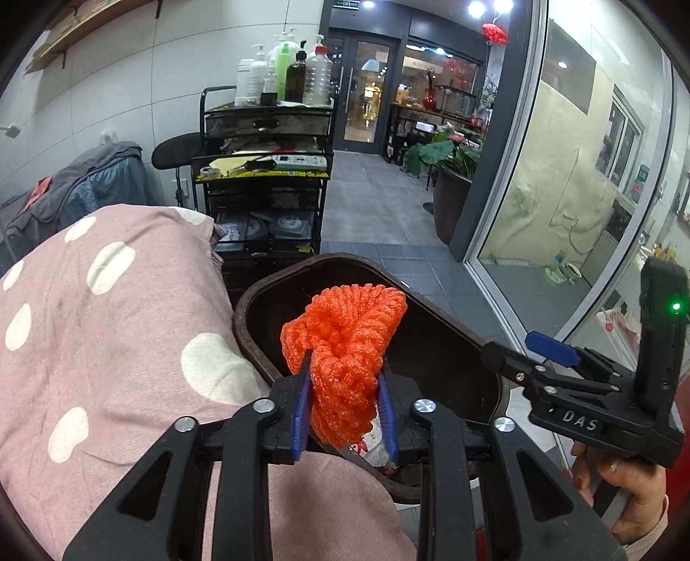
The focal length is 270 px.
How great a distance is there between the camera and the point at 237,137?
57.0cm

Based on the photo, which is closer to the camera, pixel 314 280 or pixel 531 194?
pixel 314 280

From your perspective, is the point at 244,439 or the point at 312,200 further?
the point at 312,200

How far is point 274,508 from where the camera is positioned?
0.095 metres

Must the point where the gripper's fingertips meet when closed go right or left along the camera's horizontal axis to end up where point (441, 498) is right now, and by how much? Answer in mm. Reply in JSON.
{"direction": "right", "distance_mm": 21}

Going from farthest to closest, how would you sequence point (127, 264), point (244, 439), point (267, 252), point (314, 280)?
1. point (267, 252)
2. point (314, 280)
3. point (127, 264)
4. point (244, 439)

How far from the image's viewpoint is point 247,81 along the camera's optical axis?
1.805 feet

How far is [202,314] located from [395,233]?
1937 millimetres

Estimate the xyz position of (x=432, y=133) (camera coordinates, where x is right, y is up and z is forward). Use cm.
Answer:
(113.5, 205.7, 293.6)

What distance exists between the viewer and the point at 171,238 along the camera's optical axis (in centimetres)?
26.2

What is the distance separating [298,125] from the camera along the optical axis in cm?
55.8

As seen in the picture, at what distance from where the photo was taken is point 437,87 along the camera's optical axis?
3083 millimetres

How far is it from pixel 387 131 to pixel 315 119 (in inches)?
148.64

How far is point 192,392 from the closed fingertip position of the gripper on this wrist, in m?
0.101

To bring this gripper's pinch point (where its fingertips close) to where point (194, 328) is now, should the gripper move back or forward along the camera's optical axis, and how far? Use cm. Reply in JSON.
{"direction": "forward", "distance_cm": 5.2}

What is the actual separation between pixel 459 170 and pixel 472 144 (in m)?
0.519

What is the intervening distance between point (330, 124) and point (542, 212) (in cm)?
151.9

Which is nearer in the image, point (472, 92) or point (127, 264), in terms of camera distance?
point (127, 264)

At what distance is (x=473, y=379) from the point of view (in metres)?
0.292

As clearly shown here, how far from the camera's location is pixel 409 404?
8.1cm

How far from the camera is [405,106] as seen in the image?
3162 millimetres

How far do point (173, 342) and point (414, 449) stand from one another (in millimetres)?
179

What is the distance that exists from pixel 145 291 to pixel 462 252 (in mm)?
1635

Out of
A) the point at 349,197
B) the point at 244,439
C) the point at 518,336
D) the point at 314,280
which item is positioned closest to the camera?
the point at 244,439

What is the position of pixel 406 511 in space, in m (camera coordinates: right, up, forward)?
(0.180, -0.668, 0.577)

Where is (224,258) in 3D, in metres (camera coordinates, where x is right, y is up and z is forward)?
(-0.327, 0.085, 0.655)

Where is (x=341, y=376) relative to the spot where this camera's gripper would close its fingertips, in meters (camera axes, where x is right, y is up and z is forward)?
(-0.002, 0.001, -0.031)
